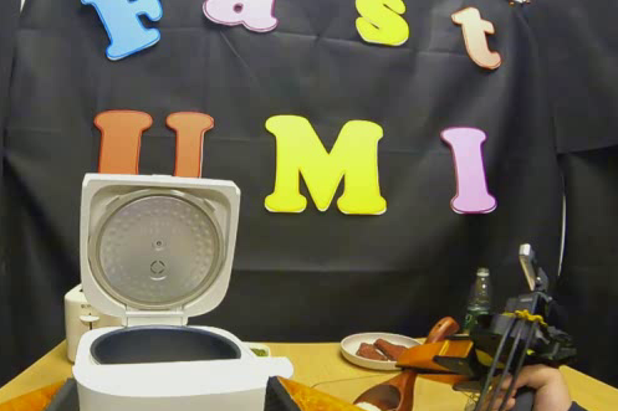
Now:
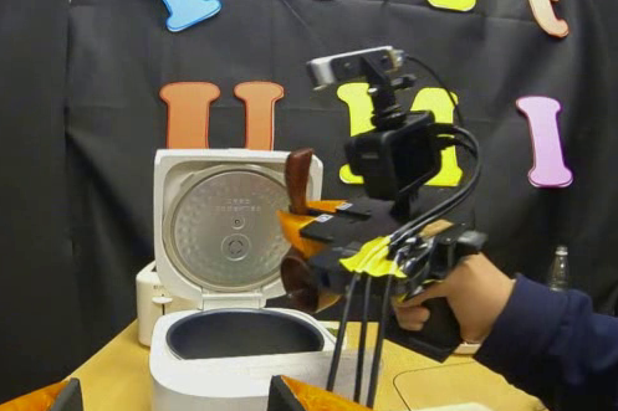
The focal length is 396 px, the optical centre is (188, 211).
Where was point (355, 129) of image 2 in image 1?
[280, 159]
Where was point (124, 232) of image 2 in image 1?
[53, 254]
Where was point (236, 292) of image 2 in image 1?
[159, 310]
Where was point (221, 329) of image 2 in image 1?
[145, 344]
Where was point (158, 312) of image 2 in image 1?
[85, 329]
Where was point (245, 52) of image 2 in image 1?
[179, 83]
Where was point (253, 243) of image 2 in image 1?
[174, 264]
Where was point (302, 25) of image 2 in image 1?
[236, 57]
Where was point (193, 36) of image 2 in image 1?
[130, 65]
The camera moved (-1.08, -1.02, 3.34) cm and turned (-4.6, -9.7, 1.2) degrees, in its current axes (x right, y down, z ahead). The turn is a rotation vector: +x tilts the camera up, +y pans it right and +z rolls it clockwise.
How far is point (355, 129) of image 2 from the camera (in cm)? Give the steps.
Match in image 1: (280, 159)
Lens distortion: too large to triangulate
Depth: about 86.2 cm
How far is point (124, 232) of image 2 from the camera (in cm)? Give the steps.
Match in image 1: (53, 254)
Lens distortion: too large to triangulate
Depth: about 97.5 cm
